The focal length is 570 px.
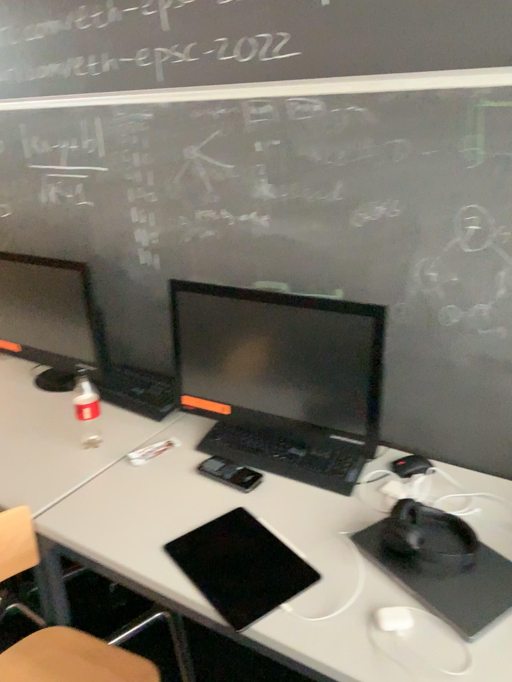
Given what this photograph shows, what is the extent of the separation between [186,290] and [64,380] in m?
0.65

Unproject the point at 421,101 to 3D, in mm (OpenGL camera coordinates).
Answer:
(369, 515, -1256)

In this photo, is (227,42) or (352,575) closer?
(352,575)

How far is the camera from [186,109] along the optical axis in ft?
5.22

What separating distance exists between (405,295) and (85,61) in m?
1.32

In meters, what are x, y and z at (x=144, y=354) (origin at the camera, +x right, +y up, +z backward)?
(-0.39, -0.07, -2.00)

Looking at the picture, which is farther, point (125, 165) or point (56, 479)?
point (125, 165)

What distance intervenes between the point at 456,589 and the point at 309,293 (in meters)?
0.79

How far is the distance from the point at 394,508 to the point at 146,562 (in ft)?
1.73

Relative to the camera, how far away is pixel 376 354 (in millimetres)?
1338

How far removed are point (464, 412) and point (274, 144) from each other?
2.77 feet

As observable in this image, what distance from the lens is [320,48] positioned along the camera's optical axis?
145cm

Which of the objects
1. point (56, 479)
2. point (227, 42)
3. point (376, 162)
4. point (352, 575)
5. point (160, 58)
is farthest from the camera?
point (160, 58)

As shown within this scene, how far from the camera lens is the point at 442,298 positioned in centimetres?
137

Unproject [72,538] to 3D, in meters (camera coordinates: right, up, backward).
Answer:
(-0.40, -0.44, -1.23)

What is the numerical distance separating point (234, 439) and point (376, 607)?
0.62 meters

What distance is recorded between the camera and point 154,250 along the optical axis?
1819 millimetres

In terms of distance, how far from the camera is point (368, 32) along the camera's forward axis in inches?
54.4

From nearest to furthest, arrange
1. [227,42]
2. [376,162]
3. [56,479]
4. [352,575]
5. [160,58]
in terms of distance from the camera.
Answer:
[352,575] → [376,162] → [56,479] → [227,42] → [160,58]

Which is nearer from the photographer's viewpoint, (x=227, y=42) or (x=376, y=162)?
(x=376, y=162)

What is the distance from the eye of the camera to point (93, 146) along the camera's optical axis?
5.97 ft

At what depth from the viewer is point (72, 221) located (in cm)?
199

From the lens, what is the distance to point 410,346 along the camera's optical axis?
4.79 feet
